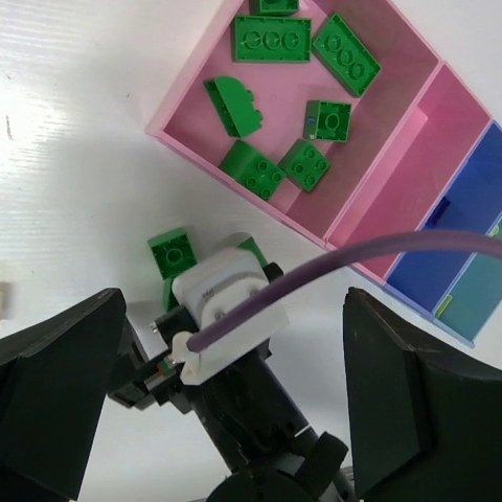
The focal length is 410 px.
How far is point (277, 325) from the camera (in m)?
0.198
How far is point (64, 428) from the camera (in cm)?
10.7
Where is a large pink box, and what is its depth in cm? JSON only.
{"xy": [419, 122], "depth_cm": 39.8}
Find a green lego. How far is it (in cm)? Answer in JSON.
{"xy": [341, 51], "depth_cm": 33.8}
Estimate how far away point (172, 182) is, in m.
0.338
